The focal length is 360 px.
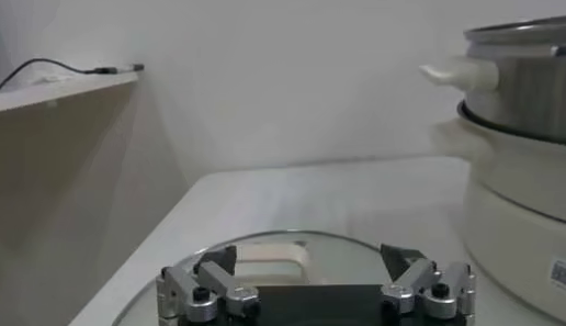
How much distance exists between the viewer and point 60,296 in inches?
36.29

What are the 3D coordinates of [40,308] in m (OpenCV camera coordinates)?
(-0.641, 0.384, 0.947)

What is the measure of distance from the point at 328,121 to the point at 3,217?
80.9 cm

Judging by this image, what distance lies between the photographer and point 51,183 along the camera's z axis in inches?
32.24

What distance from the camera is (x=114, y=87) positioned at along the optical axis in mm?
726

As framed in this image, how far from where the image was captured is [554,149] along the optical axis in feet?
0.752

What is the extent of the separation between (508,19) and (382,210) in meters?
0.391

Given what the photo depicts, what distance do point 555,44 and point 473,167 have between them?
0.122 m

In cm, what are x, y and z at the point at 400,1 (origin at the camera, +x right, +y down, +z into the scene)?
(19.7, -26.8, 60.3)

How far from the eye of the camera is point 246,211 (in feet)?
1.816

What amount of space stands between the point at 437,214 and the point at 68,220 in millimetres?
800

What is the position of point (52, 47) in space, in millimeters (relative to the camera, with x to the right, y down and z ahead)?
(-461, -229, 726)

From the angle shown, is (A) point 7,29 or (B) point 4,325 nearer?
(A) point 7,29

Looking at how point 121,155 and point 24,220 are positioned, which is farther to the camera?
point 24,220

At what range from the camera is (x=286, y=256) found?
1.007ft

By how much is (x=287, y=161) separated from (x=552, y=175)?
50.8cm

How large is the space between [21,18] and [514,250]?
2.947 ft

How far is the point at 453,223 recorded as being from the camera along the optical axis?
16.92 inches

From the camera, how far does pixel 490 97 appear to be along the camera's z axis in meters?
0.277

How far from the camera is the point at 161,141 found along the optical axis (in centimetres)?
74.8

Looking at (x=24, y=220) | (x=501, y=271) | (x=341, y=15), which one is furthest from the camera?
(x=24, y=220)

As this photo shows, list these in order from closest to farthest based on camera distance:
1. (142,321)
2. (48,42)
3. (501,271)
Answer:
(501,271) < (142,321) < (48,42)

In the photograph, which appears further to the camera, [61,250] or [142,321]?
[61,250]
